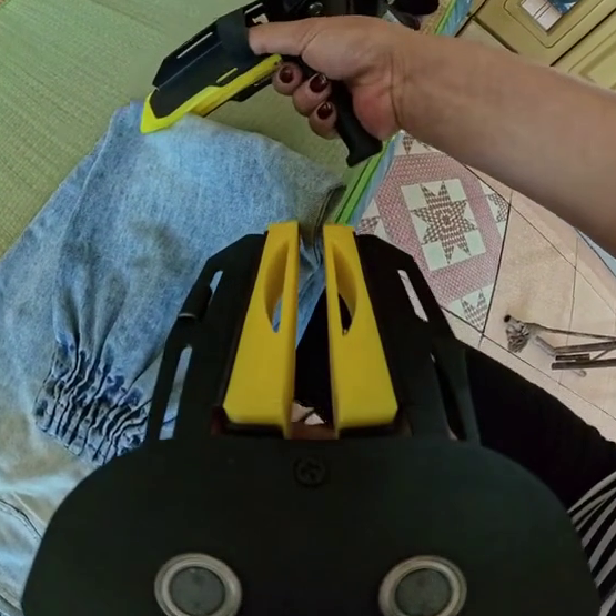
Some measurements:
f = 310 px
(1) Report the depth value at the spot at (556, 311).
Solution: Roughly 144.0 cm.
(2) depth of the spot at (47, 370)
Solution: Roughly 25.2 cm.
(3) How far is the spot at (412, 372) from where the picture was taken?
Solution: Roughly 7.6 cm.
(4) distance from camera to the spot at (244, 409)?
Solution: Roughly 7.1 cm.
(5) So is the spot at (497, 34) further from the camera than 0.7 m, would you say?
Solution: Yes.
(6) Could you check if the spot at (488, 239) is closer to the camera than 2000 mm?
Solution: Yes.
